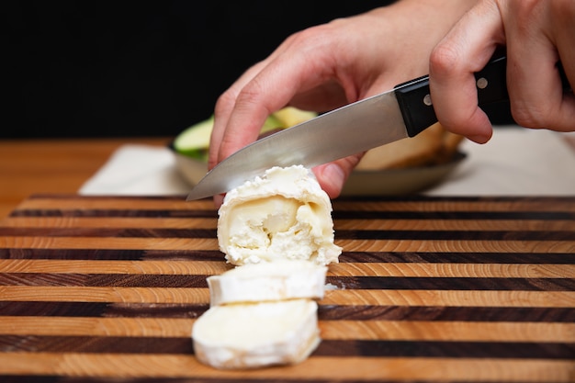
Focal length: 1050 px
Edge to edge, the knife at [346, 130] spans 2.5 centimetres.
The true length of the plate, not its pixel size, is 16.8 centimetres.
Measured across, the cheese round comes to 5.9 centimetres.
The actual distance between the cut cheese slice at [256, 333] and the bread at [413, 151] is close to 24.0 centimetres.
The actual length of the cut cheese slice at [256, 333] is close to 5.6 centimetres.
